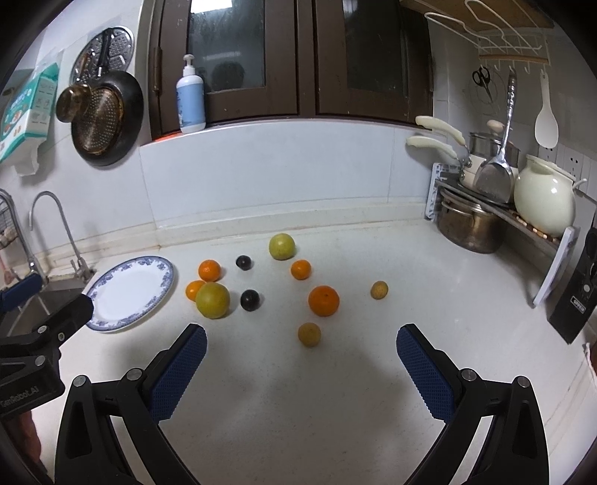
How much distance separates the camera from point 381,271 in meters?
0.385

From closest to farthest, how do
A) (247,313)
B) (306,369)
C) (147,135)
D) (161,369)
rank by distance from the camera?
1. (161,369)
2. (306,369)
3. (247,313)
4. (147,135)

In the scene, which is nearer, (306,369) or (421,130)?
(306,369)

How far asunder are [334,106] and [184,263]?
19.20 inches

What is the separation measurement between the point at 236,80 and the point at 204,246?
15.48 inches

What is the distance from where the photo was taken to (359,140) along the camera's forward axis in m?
0.454

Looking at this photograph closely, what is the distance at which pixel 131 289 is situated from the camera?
0.347 m

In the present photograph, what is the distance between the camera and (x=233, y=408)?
191mm

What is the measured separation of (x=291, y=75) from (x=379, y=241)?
0.430 meters

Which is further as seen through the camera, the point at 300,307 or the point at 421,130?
the point at 421,130

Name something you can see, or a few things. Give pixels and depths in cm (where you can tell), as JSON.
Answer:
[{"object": "white jar", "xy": [543, 202]}, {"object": "black block", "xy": [577, 295]}, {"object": "biggest", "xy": [323, 300], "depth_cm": 29.0}, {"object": "empty blue-rimmed white plate", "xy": [130, 291], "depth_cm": 34.2}, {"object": "steel pot", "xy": [470, 228], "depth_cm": 40.8}]

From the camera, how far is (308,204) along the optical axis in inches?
20.34

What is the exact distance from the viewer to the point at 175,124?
1.360ft

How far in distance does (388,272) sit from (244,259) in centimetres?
25.0

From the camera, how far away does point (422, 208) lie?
0.560 meters

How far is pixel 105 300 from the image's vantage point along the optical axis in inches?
12.30

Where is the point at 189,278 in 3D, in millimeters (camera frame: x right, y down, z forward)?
(-202, 39, 382)

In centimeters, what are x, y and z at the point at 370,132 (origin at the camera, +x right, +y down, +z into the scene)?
(15.5, -27.9, 44.7)
